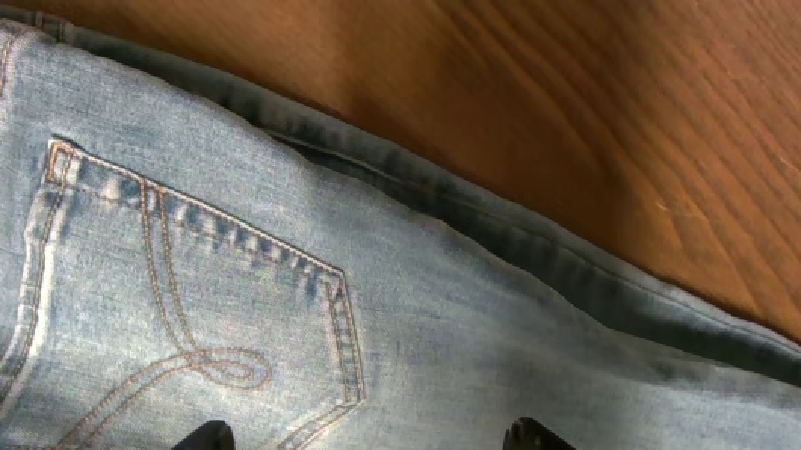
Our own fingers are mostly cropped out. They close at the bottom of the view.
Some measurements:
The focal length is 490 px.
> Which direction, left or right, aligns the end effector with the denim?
Left
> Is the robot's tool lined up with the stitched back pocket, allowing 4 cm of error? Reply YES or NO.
NO
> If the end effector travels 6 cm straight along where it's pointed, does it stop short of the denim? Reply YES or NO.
YES
